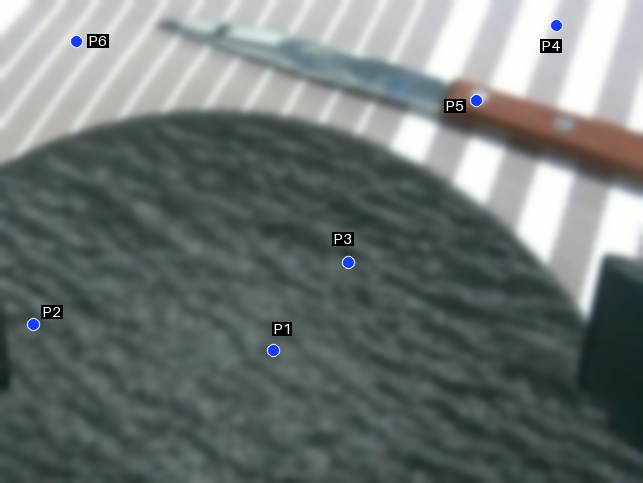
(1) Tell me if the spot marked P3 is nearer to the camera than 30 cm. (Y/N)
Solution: Y
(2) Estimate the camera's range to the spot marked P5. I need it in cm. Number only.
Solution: 19.4
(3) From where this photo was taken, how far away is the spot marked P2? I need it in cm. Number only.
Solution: 14.6
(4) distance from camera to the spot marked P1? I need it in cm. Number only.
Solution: 15.2
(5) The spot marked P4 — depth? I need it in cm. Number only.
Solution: 22.4
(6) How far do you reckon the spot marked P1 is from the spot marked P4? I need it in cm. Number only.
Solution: 16.1
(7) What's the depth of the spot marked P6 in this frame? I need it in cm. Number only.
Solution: 20.6
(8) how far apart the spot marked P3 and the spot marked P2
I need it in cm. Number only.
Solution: 8.7
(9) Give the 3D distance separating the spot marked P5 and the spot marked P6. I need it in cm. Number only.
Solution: 14.4
